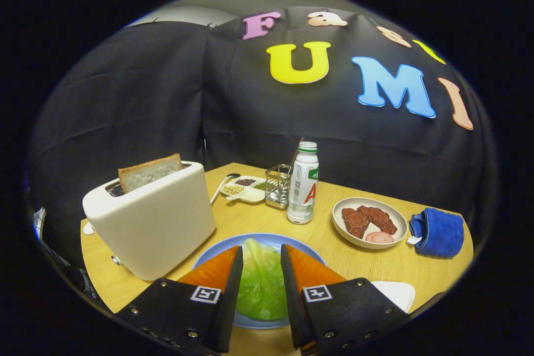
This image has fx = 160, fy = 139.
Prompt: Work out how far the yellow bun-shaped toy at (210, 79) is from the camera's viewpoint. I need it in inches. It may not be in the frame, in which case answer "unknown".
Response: unknown

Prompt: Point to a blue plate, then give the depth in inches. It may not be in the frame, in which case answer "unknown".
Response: (217, 249), 9.6in

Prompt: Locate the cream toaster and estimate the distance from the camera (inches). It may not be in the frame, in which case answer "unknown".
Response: (153, 222), 6.6in

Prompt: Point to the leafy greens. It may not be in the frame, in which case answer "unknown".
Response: (261, 282)

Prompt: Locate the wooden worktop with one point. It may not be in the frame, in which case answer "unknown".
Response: (246, 222)

